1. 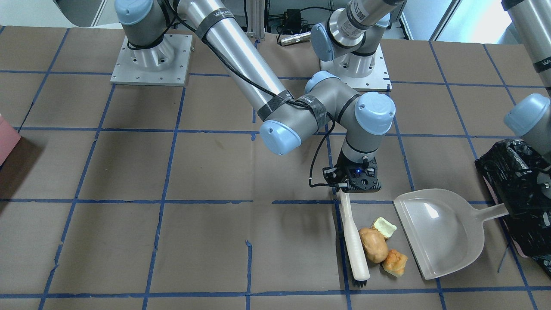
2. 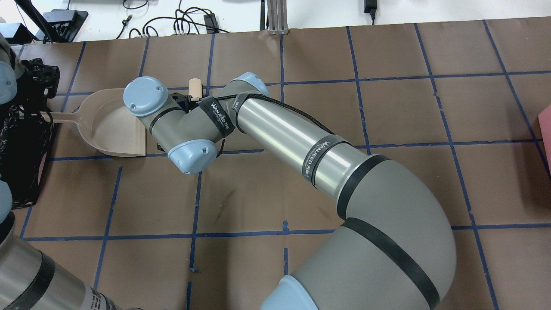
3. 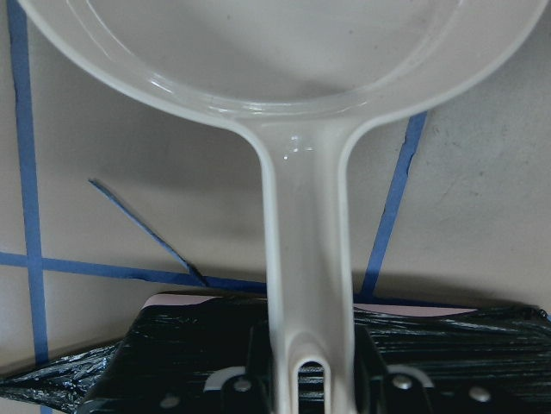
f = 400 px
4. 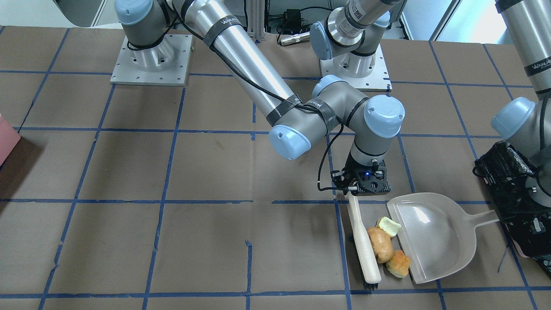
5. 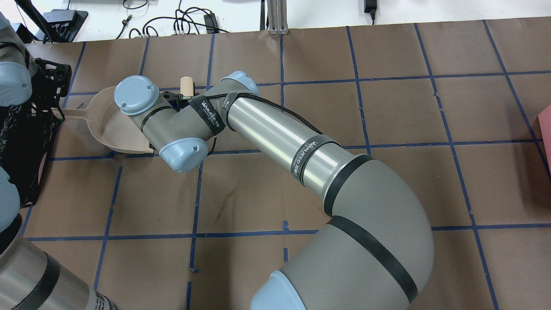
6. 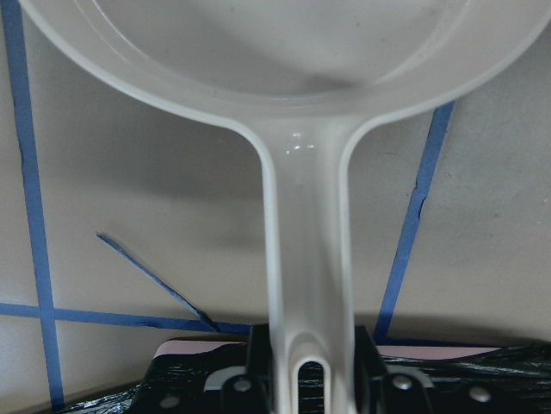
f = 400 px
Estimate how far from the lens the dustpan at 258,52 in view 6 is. 19.3 cm
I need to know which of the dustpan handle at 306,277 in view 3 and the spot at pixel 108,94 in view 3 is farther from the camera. the spot at pixel 108,94 in view 3
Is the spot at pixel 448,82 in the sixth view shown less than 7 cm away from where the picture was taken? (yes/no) no
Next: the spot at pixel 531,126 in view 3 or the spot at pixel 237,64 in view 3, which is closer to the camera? the spot at pixel 237,64 in view 3
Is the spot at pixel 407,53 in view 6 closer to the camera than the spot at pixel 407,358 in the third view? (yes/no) yes
